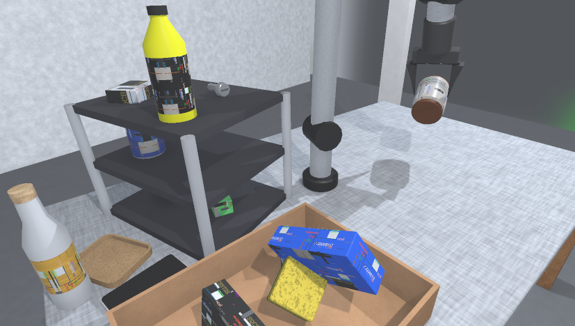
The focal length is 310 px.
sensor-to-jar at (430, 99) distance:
83.0 cm
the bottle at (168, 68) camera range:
49.6 cm
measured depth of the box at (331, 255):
41.8 cm
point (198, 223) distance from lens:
54.9 cm
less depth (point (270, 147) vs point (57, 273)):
point (57, 273)
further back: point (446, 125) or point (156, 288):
point (446, 125)
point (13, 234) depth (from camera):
214.6 cm
